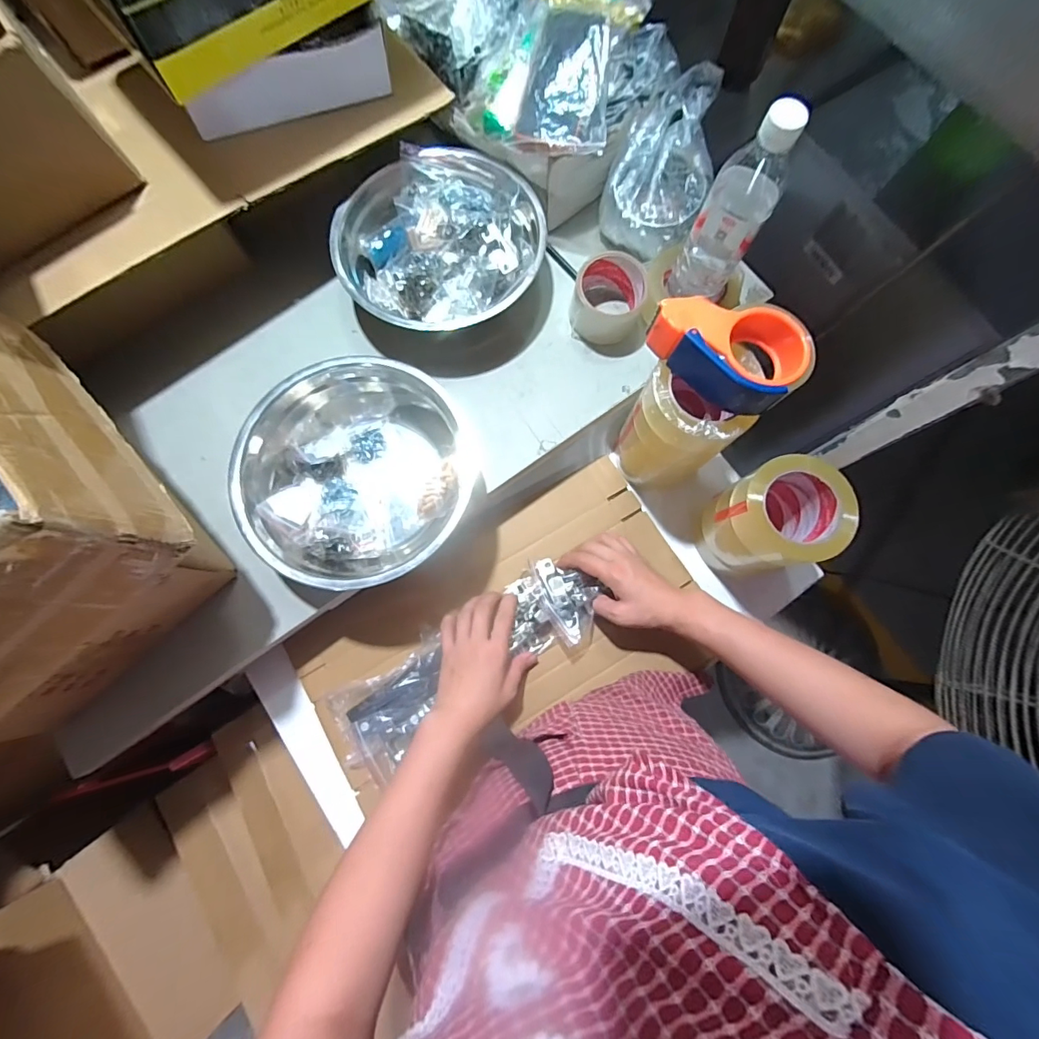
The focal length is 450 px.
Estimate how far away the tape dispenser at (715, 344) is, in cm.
42.9
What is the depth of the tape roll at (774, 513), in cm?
48.0
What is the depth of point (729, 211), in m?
0.430
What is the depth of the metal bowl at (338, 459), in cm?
50.4
